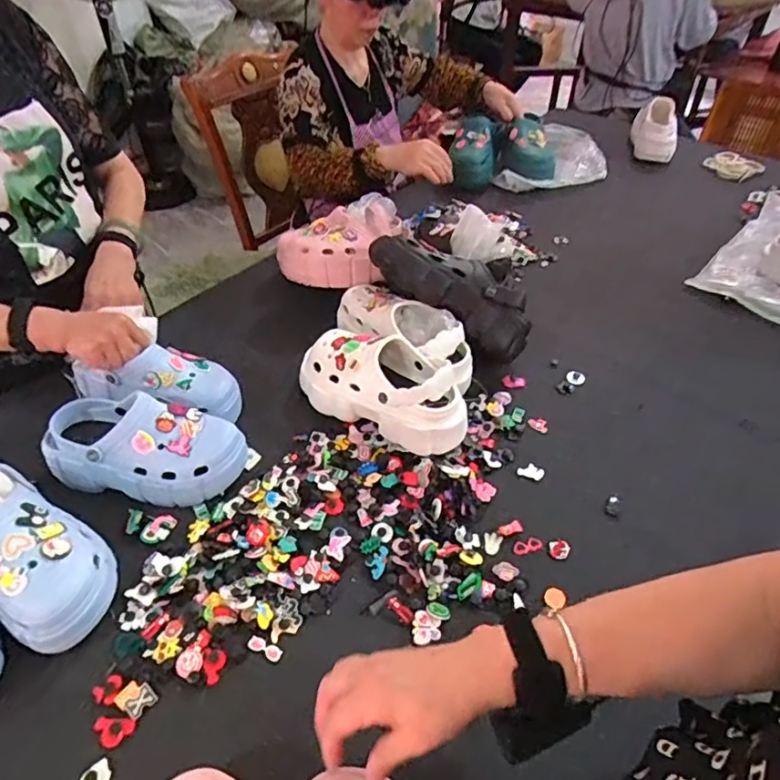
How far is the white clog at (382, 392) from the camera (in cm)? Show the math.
Endpoints: (303, 355), (467, 426)
True span ≈ 25.5 cm
Span in pixels = √((467 - 303)² + (426 - 355)²) = 179 px
Focal length ≈ 550 px
Depth = focal length · true span / span in pixels = 550 · 25.5 / 179 = 78.4 cm
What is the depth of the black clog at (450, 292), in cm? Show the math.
Endpoints: (369, 256), (530, 330)
True span ≈ 28.0 cm
Span in pixels = √((530 - 369)² + (330 - 256)²) = 177 px
Depth = focal length · true span / span in pixels = 550 · 28.0 / 177 = 87.0 cm
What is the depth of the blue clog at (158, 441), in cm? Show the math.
Endpoints: (46, 429), (244, 468)
True span ≈ 26.0 cm
Span in pixels = √((244 - 46)² + (468 - 429)²) = 202 px
Depth = focal length · true span / span in pixels = 550 · 26.0 / 202 = 70.8 cm
